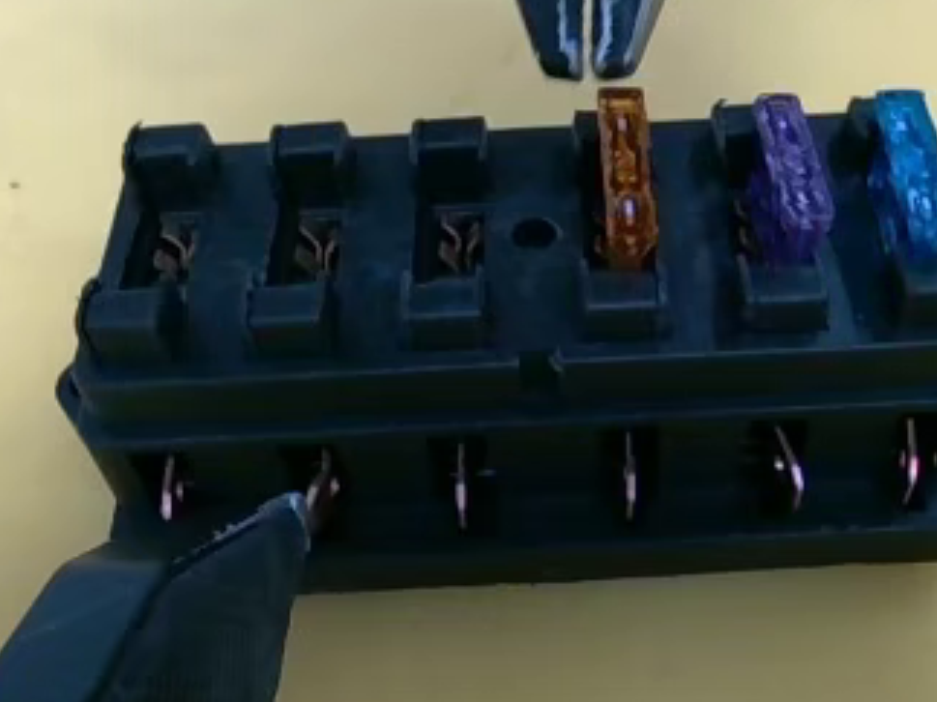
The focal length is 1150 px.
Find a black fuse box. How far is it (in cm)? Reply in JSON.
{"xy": [393, 314], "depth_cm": 11.5}
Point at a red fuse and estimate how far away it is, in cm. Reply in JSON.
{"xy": [630, 219], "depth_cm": 11.1}
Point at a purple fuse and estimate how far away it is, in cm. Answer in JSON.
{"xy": [784, 195], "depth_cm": 11.0}
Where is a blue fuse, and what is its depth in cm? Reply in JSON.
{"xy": [915, 195], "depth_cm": 11.1}
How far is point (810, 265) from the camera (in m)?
0.111
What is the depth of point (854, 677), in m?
0.117
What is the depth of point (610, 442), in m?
0.116
